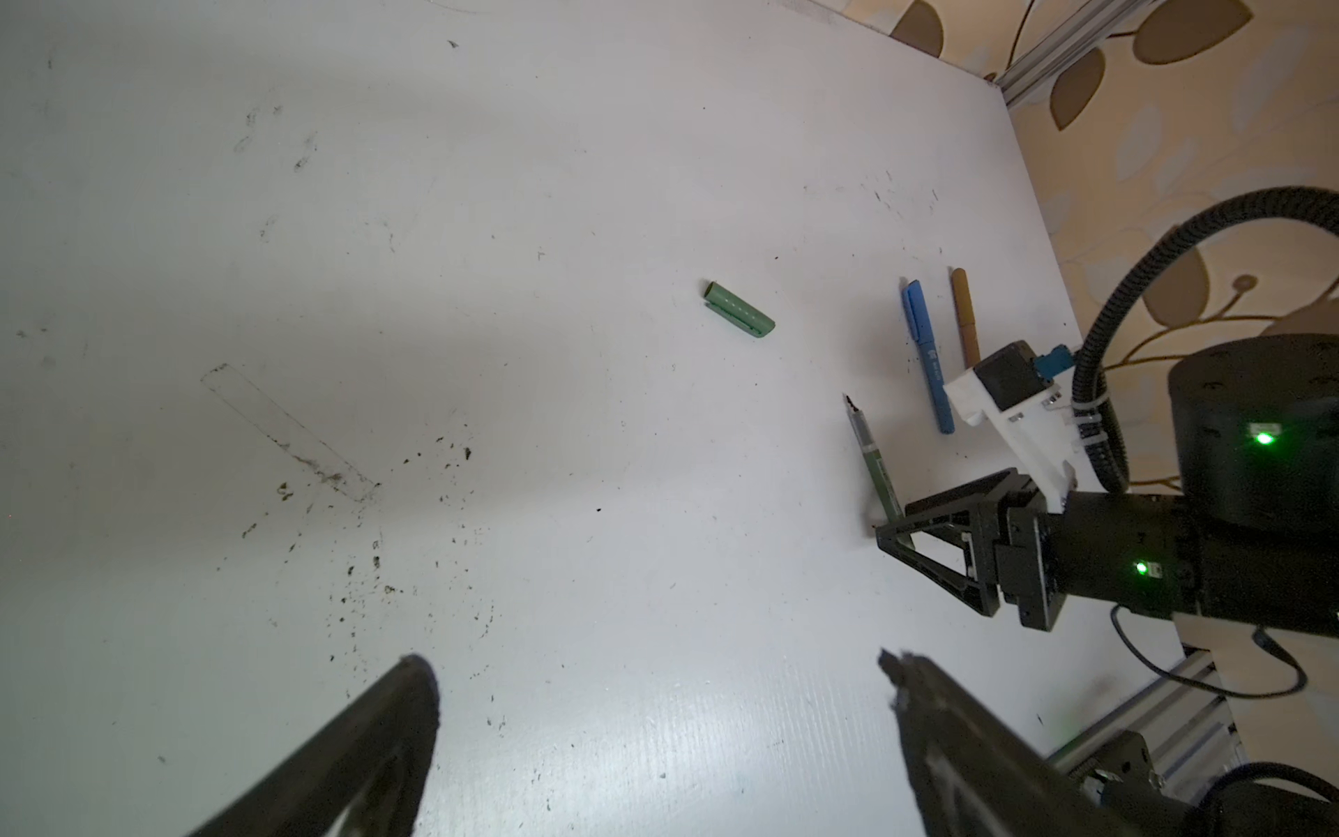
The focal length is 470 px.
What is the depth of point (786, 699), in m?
0.297
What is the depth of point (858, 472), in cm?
36.8
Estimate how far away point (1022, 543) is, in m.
0.259
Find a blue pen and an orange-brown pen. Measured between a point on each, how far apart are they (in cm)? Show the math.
Blue pen: at (927, 355), depth ≈ 43.1 cm
Orange-brown pen: at (965, 317), depth ≈ 46.9 cm
Offset across the image ≈ 7.2 cm
Depth offset = 46.9 − 43.1 = 3.8 cm
Distance = √(offset across the image² + depth offset²) = √(7.2² + 3.8²) = 8.1 cm
